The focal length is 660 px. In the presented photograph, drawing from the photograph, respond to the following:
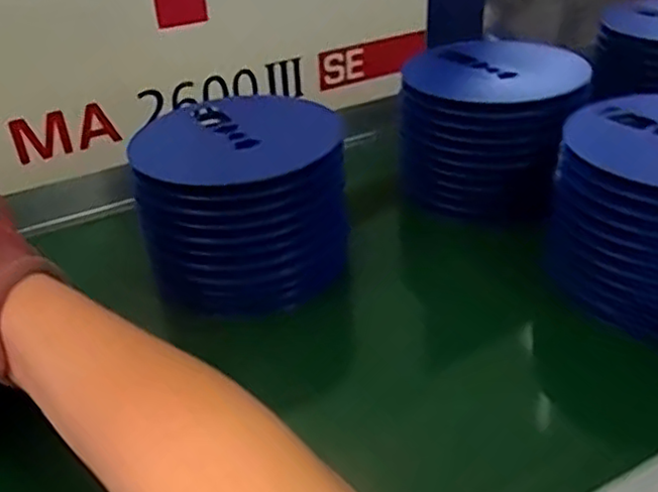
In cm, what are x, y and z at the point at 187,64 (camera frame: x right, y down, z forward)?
(-18.4, -23.6, 85.6)

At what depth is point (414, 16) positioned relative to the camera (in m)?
1.012

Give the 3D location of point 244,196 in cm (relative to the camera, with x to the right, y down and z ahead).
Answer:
(-6.2, -3.7, 48.6)

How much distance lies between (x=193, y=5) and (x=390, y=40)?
1.054ft

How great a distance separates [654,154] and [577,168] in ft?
0.173

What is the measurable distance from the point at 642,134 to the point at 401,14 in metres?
0.577

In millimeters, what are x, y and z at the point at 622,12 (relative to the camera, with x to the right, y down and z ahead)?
(336, -267, 756)

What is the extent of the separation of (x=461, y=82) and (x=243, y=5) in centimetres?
36.8

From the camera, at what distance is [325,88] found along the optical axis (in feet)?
3.223

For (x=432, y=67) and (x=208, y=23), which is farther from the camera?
(x=208, y=23)

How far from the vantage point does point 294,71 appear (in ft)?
3.092

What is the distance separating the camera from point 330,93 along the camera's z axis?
990mm

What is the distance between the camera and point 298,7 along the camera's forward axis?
911mm

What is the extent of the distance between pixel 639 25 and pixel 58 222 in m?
0.660

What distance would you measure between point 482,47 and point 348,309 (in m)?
0.306

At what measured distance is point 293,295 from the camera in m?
0.541

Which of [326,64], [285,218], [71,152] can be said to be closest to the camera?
[285,218]

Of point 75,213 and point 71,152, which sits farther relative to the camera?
point 71,152

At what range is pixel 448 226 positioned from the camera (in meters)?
0.665

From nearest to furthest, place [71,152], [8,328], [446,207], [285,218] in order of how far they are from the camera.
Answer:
[8,328] < [285,218] < [446,207] < [71,152]

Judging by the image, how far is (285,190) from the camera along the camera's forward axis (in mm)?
493

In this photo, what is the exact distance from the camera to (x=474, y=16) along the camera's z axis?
1112 mm

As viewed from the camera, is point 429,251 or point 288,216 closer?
point 288,216
